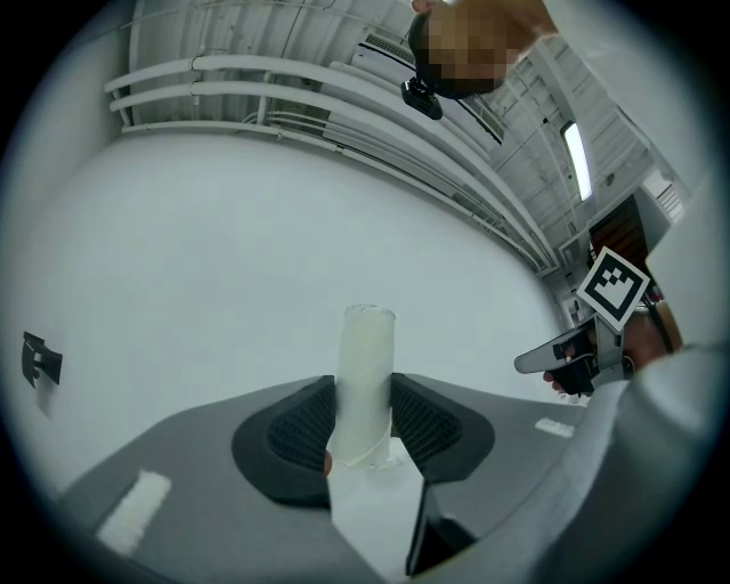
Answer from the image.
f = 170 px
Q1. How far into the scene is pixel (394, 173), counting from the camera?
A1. Estimated at 106.7 centimetres.

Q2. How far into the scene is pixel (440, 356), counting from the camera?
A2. Estimated at 60.4 centimetres.

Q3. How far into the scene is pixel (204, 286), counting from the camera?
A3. Estimated at 36.3 centimetres.

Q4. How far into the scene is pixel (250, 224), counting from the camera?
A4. Estimated at 51.3 centimetres.

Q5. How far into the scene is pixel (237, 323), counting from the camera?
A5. Estimated at 37.1 centimetres.

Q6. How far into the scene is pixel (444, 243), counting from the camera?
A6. Estimated at 103.7 centimetres.

